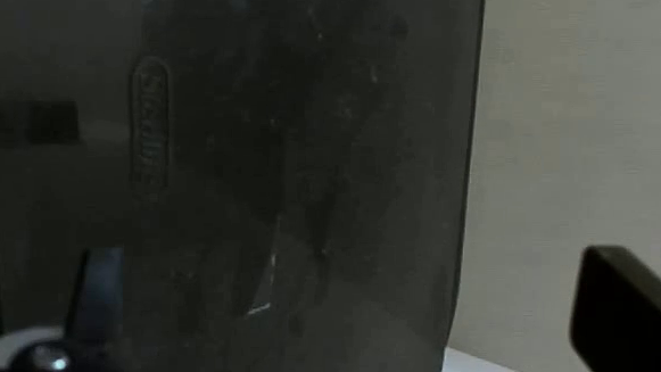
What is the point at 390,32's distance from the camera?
33.8cm

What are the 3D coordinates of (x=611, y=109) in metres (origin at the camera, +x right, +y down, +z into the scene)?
(0.230, -0.063, 0.744)

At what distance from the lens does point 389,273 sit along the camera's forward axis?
0.369 metres

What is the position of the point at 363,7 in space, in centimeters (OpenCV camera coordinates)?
(1.1, -6.7, 31.9)

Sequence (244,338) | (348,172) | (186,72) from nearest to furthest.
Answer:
(186,72) < (244,338) < (348,172)

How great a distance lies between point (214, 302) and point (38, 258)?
0.227 ft

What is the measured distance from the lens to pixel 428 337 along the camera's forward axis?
0.421 metres

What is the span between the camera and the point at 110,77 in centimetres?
23.6

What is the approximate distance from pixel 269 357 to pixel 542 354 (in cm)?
52.2

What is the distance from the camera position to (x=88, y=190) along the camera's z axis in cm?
23.7

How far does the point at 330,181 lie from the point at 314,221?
17 millimetres

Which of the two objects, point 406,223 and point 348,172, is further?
point 406,223

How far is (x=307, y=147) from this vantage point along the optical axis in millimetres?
304

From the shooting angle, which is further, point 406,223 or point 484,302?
point 484,302

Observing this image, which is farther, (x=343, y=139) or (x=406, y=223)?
(x=406, y=223)

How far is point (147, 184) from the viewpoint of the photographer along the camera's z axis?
0.823 feet

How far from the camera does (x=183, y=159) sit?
259 millimetres

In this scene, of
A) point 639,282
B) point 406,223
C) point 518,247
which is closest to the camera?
point 639,282

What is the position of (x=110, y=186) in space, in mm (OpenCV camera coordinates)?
(-65, 0, 242)

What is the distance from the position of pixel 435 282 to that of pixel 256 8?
19.2 centimetres

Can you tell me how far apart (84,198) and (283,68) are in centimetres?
8.7

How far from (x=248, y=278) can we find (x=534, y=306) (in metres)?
0.540

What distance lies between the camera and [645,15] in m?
0.727
